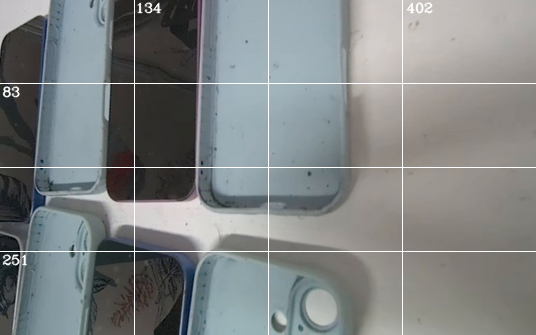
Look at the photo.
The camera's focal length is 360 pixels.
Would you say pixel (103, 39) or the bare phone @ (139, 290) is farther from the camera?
pixel (103, 39)
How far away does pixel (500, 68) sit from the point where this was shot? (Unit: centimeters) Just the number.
12.5
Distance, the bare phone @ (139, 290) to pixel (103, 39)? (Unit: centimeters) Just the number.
15.4
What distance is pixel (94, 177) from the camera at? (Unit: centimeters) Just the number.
22.6
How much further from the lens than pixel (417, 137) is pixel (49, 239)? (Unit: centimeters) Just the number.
10.5
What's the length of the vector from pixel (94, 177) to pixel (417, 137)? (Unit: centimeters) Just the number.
19.1
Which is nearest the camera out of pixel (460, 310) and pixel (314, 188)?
pixel (460, 310)
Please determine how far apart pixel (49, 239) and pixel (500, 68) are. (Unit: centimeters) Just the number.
26.9
